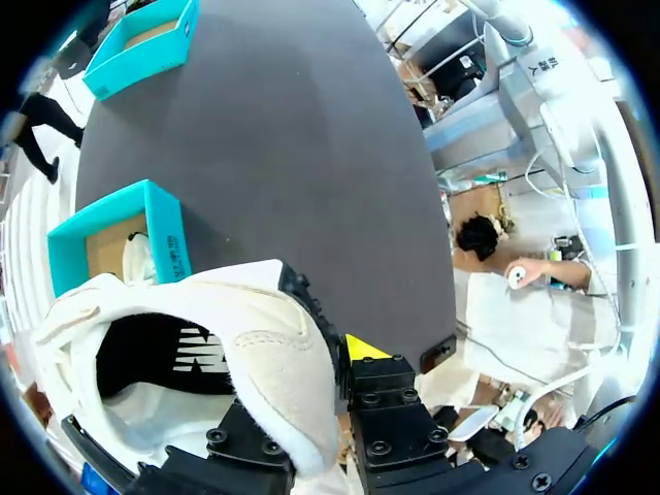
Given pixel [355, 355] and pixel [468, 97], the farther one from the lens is pixel [468, 97].
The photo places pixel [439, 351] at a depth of 557 millimeters.
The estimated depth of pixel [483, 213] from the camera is 1749 millimeters.
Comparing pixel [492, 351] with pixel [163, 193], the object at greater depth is pixel [492, 351].
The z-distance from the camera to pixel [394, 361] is 85 millimeters.
